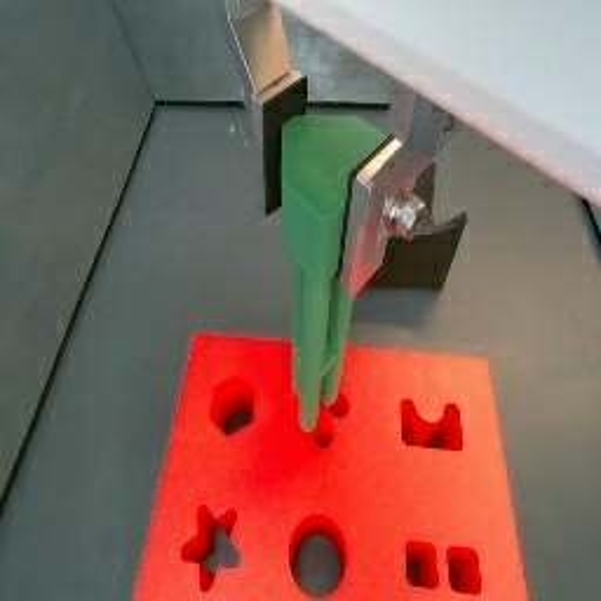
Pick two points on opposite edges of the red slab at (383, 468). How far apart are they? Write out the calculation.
Physical size: about 22.7 cm
Edges: (165, 468), (503, 468)
Size in the image = 503 - 165 = 338 px
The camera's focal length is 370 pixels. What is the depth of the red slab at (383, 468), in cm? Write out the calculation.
Depth = focal length * physical size / size in the image = 370 * 22.7 / 338 = 24.8 cm
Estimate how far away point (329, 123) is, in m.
0.14
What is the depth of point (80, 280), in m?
0.38
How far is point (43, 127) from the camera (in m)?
0.38
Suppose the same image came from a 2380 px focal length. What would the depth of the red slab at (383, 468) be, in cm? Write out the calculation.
Depth = focal length * physical size / size in the image = 2380 * 22.7 / 338 = 159.8 cm
